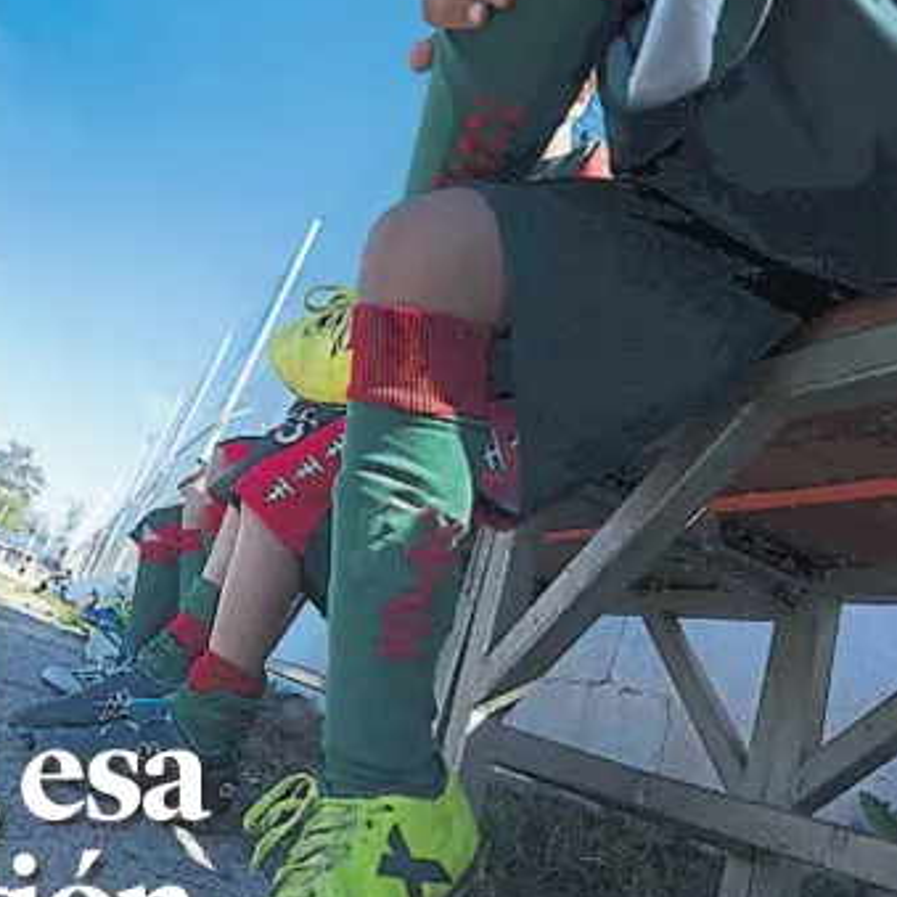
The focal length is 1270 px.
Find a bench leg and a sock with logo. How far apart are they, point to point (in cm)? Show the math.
Bench leg: pixel (467, 686), depth ~ 107.4 cm
Sock with logo: pixel (398, 543), depth ~ 78.2 cm
Gap across the image ~ 15.6 cm
Depth gap = 107.4 - 78.2 = 29.2 cm
Straight-line distance = sqrt(gap across the image**2 + depth gap**2) = sqrt(15.6**2 + 29.2**2) = 33.1 cm
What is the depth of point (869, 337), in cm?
77.3
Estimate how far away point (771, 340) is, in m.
0.82
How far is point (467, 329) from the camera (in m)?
0.80
